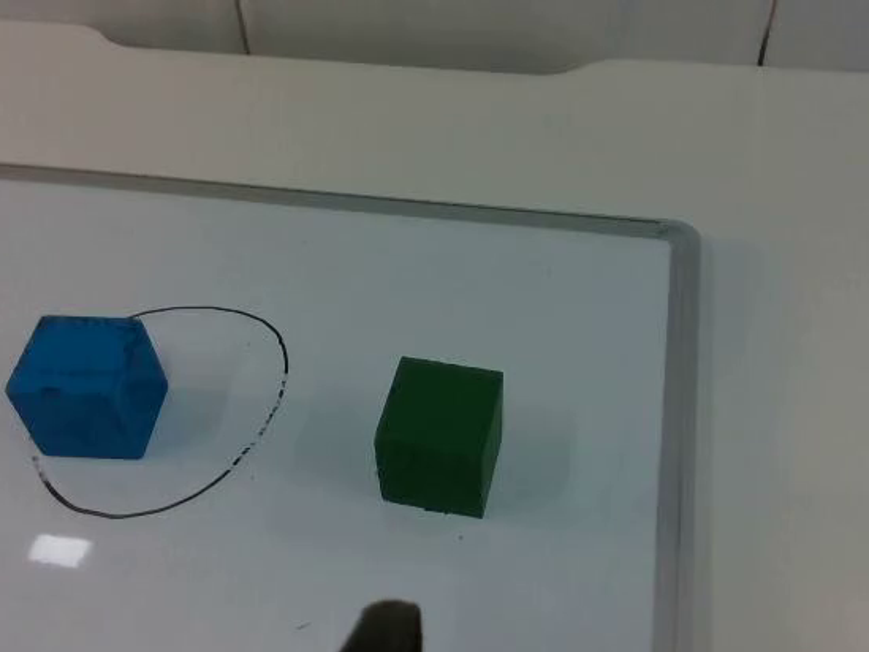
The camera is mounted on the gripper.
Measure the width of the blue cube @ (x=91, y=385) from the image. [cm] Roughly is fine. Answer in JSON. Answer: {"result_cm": 8}
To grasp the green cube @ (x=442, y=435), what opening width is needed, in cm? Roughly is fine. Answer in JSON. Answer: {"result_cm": 6}
